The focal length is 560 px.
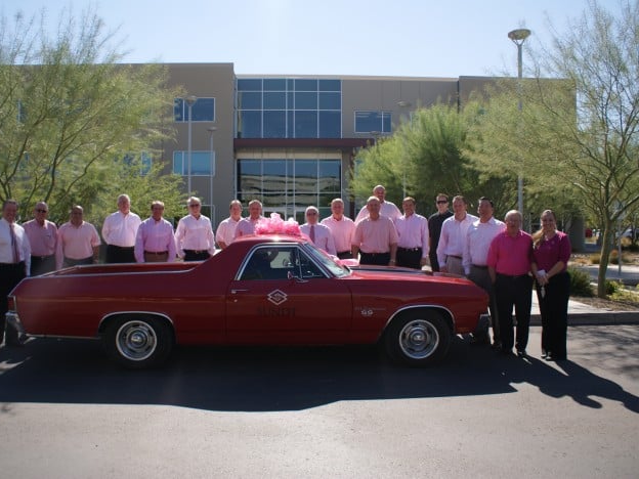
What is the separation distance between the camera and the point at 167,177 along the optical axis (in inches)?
837

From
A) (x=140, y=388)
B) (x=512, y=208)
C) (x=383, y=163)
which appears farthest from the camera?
(x=383, y=163)

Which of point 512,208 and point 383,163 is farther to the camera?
point 383,163

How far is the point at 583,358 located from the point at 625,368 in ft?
1.78

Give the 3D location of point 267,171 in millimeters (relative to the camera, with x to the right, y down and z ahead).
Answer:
(-3275, -4311, 35540)

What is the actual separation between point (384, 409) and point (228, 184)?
30.0 meters

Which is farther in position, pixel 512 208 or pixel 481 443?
pixel 512 208

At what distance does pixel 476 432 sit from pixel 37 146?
31.2ft

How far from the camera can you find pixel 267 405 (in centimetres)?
488

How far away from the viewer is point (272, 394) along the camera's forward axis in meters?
5.20

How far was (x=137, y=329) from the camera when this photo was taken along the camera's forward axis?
235 inches

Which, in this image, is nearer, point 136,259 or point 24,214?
point 136,259

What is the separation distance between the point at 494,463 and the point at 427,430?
68 cm

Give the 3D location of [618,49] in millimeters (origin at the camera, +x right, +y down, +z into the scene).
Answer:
(5335, -3396, 10154)

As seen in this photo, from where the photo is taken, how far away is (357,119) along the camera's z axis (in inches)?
1401

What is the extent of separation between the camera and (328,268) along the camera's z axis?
6054mm

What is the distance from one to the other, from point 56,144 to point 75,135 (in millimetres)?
463

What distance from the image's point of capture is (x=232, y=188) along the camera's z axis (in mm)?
34159

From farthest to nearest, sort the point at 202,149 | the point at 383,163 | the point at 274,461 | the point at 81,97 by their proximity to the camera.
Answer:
the point at 202,149
the point at 383,163
the point at 81,97
the point at 274,461

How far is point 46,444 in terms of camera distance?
157 inches

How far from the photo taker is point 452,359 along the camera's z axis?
6.58m

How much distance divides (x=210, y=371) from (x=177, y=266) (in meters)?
1.25

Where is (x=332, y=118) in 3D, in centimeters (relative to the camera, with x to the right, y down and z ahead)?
(81, -767, 3558)
